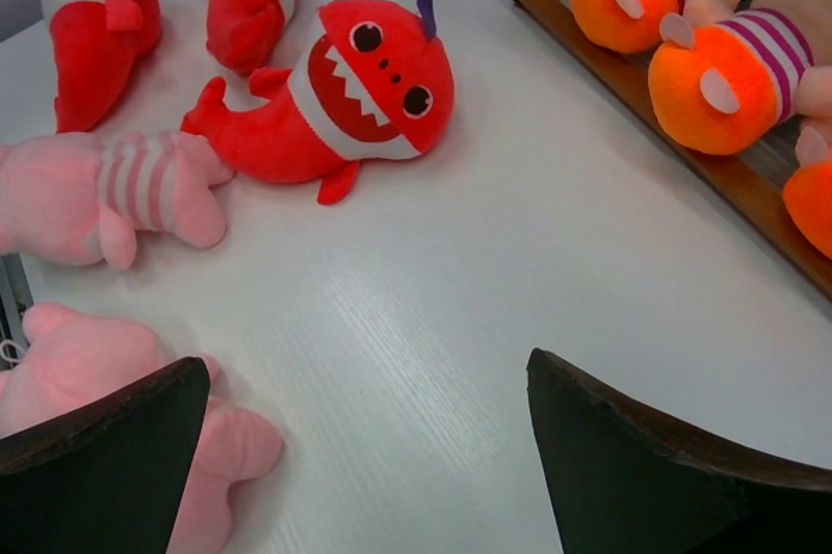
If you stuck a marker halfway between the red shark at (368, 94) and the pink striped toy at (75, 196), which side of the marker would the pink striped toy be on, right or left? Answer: left
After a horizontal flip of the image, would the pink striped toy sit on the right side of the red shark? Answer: yes
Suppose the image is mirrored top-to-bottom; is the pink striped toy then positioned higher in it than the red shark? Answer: yes
